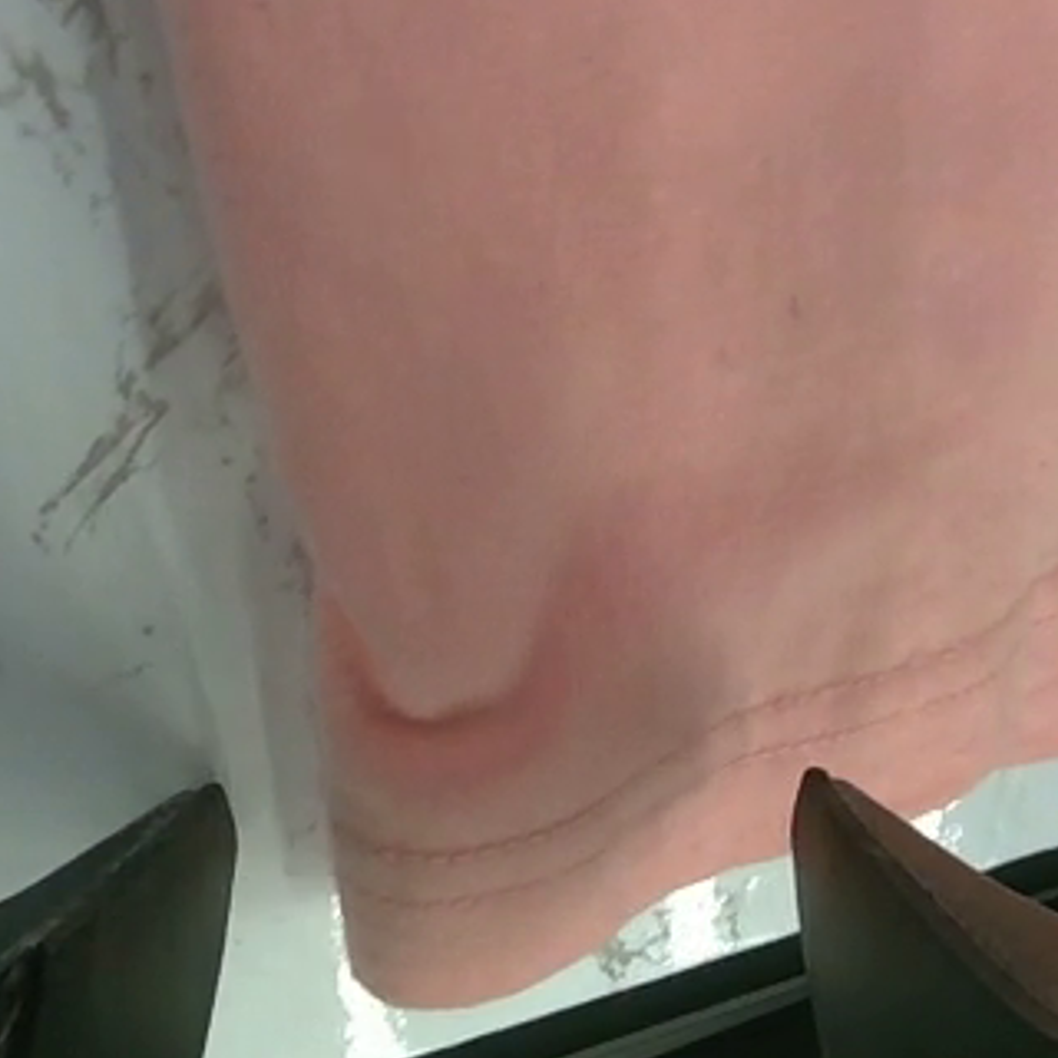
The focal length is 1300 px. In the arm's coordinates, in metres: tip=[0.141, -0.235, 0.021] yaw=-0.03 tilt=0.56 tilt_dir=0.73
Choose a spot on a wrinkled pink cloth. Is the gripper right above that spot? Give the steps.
Wrinkled pink cloth: at (900, 322)
Spot straight below the gripper: (502, 818)
Offset right in the picture ≈ 0.049 m
Offset up in the picture ≈ 0.052 m
Picture right, in the arm's axes = (cos(yaw), sin(yaw)) = (cos(-0.03), sin(-0.03)) = (1.000, -0.030)
Picture up, in the arm's axes = (-sin(yaw), cos(yaw)) = (0.030, 1.000)
Move = offset right * picture right + offset up * picture up = 0.049 * (1.000, -0.030) + 0.052 * (0.030, 1.000) = (0.051, 0.051) m
New position = tip + move = (0.141, -0.235) + (0.051, 0.051) = (0.192, -0.184) m
Distance to move = sqrt(0.051^2 + 0.051^2) = 0.072 m
Lined up (within 0.02 m)? 0.072 >= 0.02, so no
